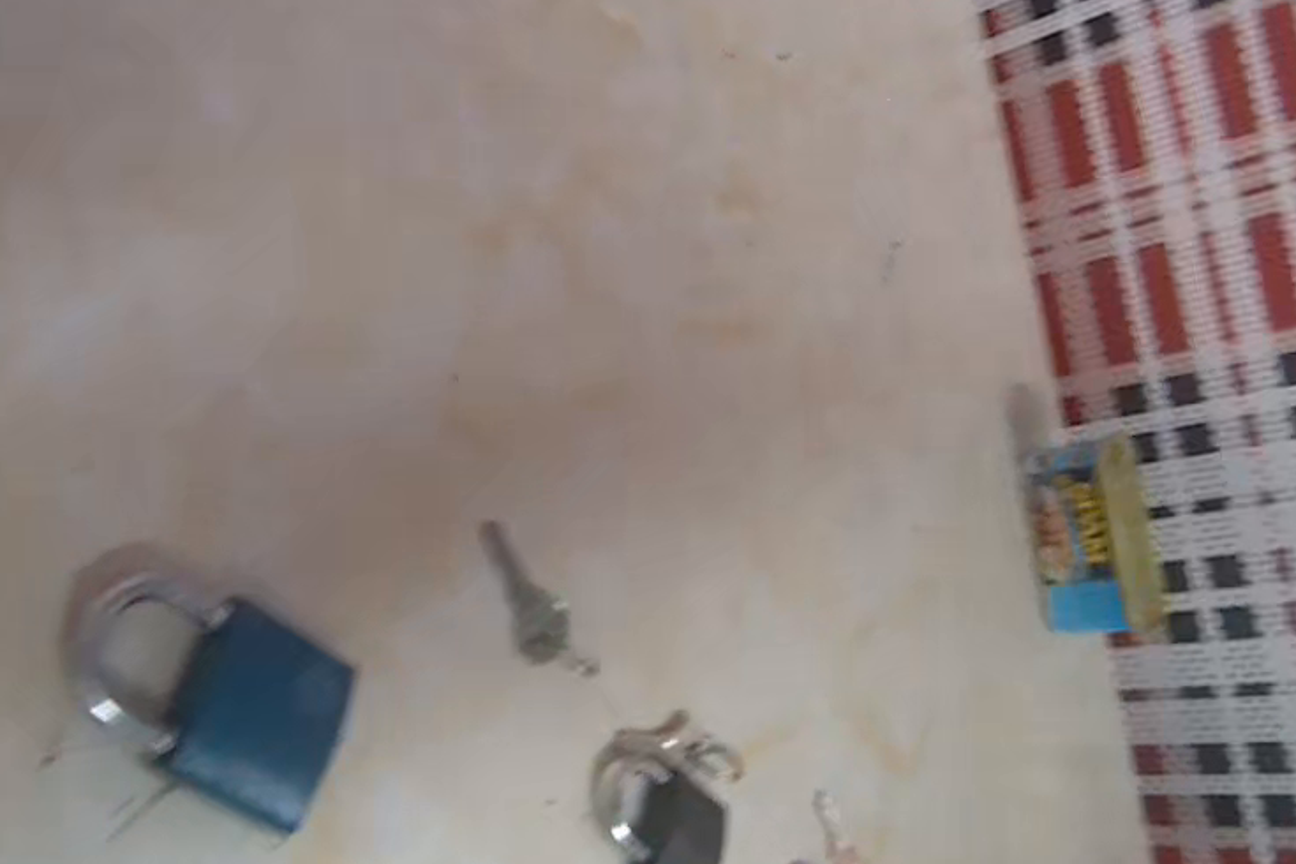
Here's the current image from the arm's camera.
From the camera's view, would pushing the black lock at (655, 806) on its right side make it slide toward the big blue lock at (244, 718)?
Answer: yes
Tallying items from right to left across the image, does the black lock at (655, 806) get tallied before the big blue lock at (244, 718)?
Answer: yes
